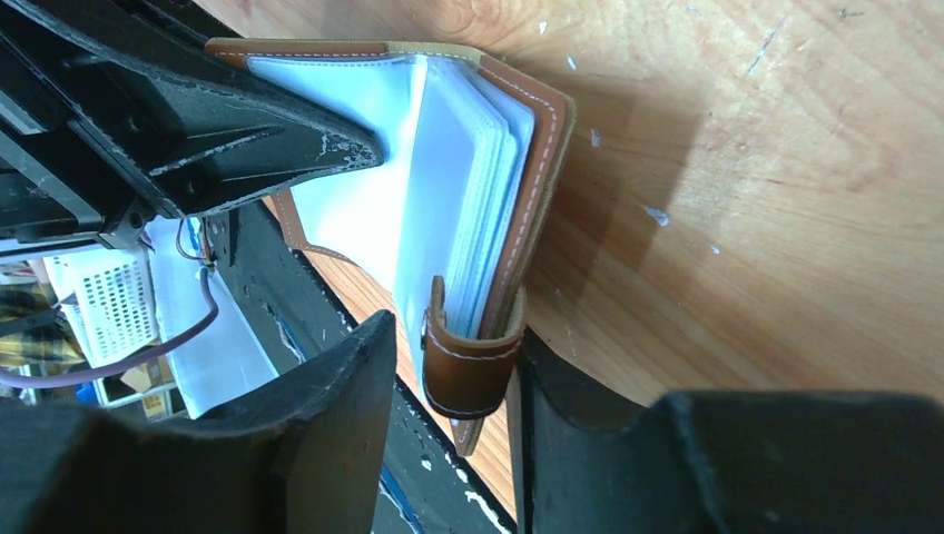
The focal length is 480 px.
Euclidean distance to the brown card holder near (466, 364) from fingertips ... 43 millimeters
